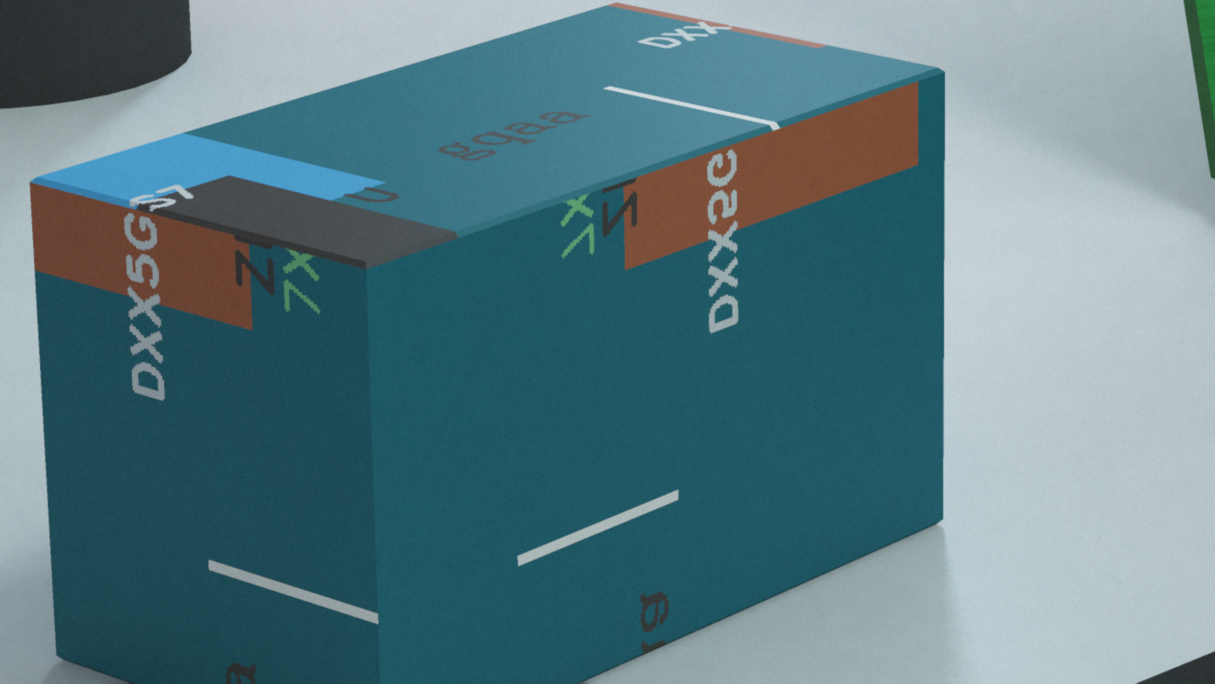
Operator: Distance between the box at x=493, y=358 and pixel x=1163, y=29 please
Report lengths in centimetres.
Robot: 42.5
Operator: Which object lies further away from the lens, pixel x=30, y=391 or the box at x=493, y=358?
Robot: pixel x=30, y=391
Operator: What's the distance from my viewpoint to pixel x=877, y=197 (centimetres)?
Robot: 78.1
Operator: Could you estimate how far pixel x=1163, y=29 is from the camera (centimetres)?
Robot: 111.2
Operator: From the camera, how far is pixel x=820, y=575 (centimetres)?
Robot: 79.0
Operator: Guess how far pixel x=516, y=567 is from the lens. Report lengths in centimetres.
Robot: 73.2
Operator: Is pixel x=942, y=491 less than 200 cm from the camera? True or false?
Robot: True
